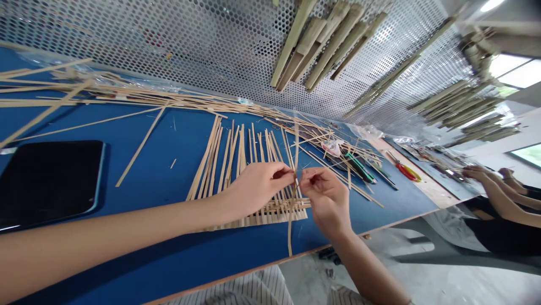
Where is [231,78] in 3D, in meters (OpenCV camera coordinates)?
(-0.136, -0.323, 0.443)

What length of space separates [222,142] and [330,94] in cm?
54.6

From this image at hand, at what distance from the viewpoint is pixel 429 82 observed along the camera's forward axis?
24.81 inches

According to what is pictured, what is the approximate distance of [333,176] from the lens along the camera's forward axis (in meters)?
0.193

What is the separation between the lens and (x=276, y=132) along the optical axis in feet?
1.425

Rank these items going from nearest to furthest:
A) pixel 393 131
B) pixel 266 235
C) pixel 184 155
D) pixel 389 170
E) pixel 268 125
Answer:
pixel 266 235, pixel 184 155, pixel 268 125, pixel 389 170, pixel 393 131

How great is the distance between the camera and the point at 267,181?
160mm

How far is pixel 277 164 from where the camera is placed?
18.3cm

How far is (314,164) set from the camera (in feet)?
1.280

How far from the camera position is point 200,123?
1.118 feet

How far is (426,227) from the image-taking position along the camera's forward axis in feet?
3.802

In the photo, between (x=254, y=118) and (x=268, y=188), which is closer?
(x=268, y=188)

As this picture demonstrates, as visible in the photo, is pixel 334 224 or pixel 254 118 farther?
pixel 254 118

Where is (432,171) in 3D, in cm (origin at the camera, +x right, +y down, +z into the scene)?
(96.7, 15.5, 80.5)

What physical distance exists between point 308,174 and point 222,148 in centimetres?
21.2

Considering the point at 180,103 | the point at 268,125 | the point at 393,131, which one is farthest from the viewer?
the point at 393,131

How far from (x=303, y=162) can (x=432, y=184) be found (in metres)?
0.764

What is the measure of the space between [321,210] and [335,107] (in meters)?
0.682

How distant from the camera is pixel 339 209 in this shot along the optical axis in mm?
166

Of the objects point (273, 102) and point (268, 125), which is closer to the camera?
point (268, 125)

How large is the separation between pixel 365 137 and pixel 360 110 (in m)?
0.195

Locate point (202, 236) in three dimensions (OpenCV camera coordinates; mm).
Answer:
(-94, 149, 177)

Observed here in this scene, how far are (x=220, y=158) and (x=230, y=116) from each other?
204mm
